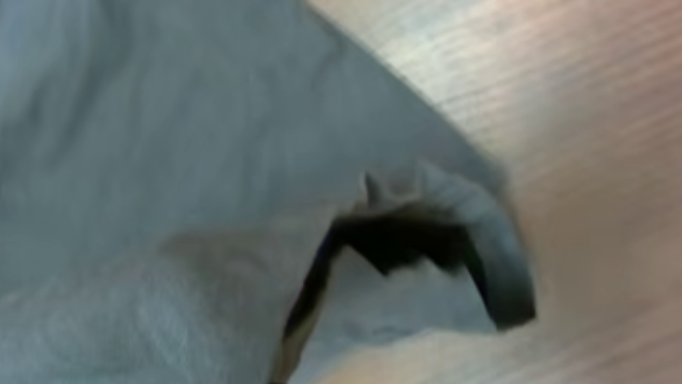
Q1. Tell me the distance between the camera and the spot at pixel [454, 12]. In centimeters, please. Round it. Answer in a sentence.
A1. In camera coordinates, the spot at pixel [454, 12] has a depth of 31cm.

Q2. Now determine: the spot at pixel [617, 31] or the spot at pixel [18, 47], which is farther from the camera? Answer in a sentence.
A2. Of the spot at pixel [617, 31] and the spot at pixel [18, 47], the one with the larger depth is the spot at pixel [18, 47].

Q3. How far does the camera sit from the spot at pixel [174, 0] in centimeters? Round it. Answer in a sentence.
A3. The depth of the spot at pixel [174, 0] is 34cm.

Q4. Please report the distance between the lens and the spot at pixel [113, 83]. In centimeters, please. Round it. Answer in a sentence.
A4. By my estimate, the spot at pixel [113, 83] is 35cm from the camera.

